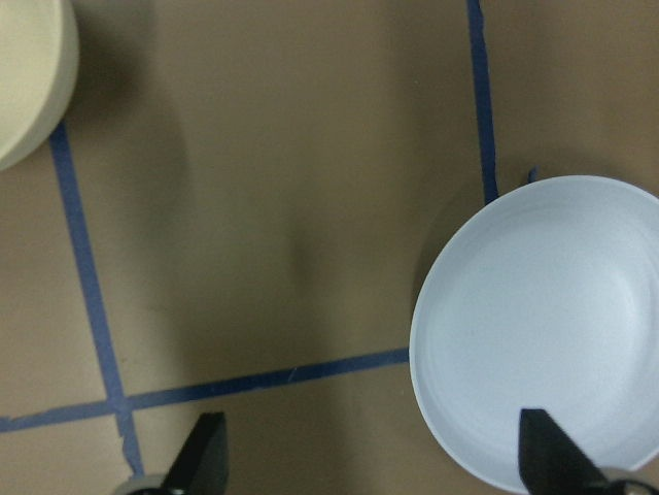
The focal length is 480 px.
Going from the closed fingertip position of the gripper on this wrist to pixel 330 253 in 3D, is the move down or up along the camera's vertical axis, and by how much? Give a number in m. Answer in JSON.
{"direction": "up", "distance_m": 0.055}

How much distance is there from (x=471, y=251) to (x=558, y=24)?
148mm

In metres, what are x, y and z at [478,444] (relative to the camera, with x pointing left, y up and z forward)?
(-0.092, -0.122, 0.299)

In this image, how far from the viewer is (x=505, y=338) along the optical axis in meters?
0.304

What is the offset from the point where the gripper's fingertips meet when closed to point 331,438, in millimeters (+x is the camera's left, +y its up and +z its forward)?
(13, -61, 140)

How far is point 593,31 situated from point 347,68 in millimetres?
155

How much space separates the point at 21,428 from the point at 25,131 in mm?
183

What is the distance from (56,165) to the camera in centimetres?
26.3

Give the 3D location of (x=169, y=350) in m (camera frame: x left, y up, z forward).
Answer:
(0.096, -0.059, 0.282)

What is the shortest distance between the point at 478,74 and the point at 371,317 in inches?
6.28

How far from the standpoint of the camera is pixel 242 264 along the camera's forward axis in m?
0.281

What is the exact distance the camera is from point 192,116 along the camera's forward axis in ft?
0.880

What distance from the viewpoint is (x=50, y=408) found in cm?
27.8

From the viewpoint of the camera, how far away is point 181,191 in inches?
10.73

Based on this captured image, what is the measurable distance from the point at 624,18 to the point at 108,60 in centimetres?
30.6

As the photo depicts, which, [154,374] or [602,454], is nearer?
[154,374]

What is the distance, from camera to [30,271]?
0.268m

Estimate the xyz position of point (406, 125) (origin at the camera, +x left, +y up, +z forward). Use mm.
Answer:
(-44, 74, 284)

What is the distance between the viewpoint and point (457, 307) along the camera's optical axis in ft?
0.970

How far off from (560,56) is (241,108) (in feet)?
0.641

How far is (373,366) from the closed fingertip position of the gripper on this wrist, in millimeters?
140

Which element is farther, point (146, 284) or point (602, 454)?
point (602, 454)

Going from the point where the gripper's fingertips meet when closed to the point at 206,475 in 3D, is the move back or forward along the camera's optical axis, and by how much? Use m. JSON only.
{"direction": "back", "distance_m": 0.036}

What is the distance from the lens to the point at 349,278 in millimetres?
290
